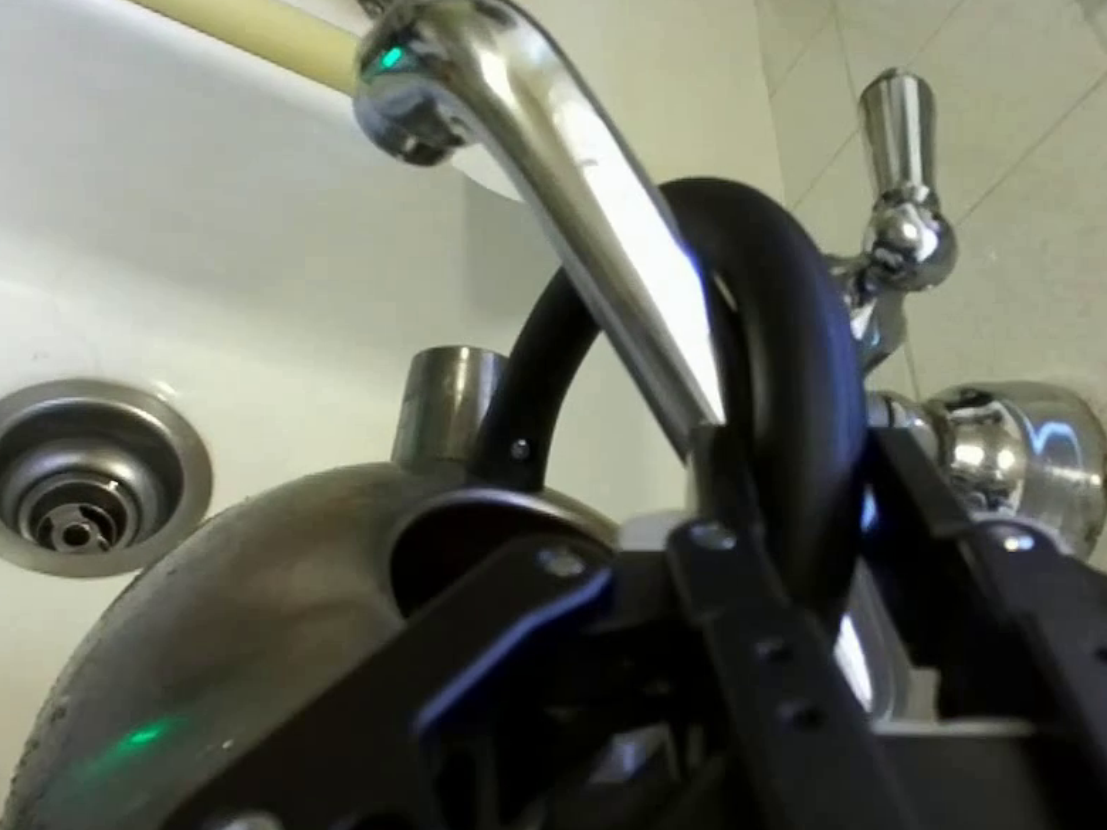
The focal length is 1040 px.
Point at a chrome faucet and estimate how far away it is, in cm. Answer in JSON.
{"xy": [470, 78], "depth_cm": 17.8}
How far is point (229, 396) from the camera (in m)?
0.55
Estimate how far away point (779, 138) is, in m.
0.55
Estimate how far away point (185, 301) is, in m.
0.55
